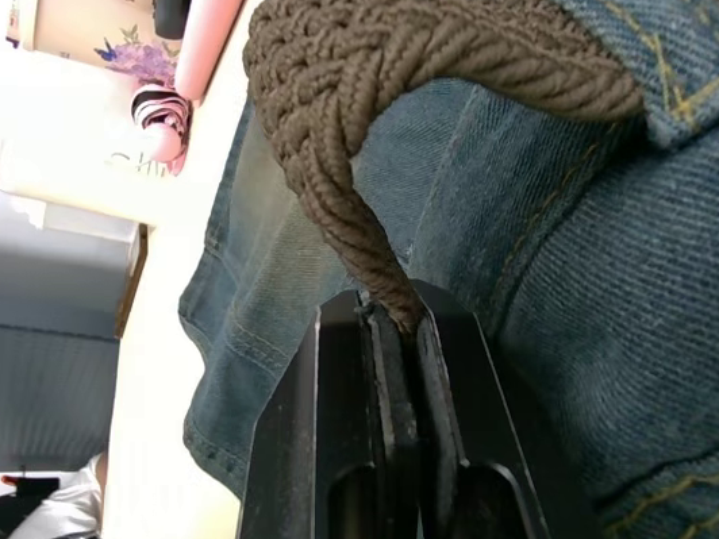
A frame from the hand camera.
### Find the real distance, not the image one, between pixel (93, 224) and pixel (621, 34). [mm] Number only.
873

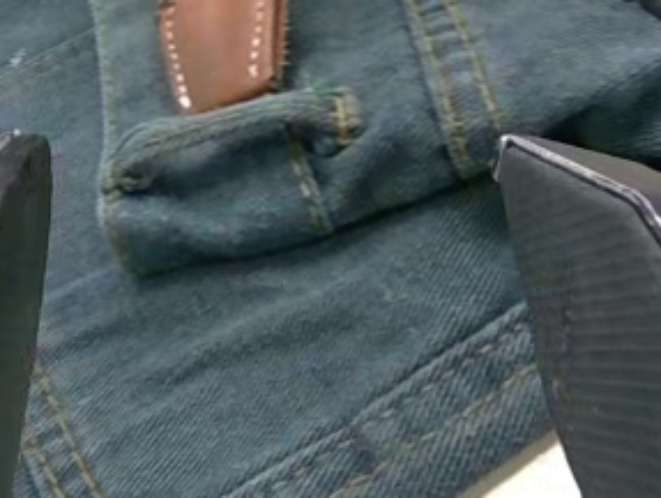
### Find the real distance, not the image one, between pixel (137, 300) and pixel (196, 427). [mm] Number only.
33

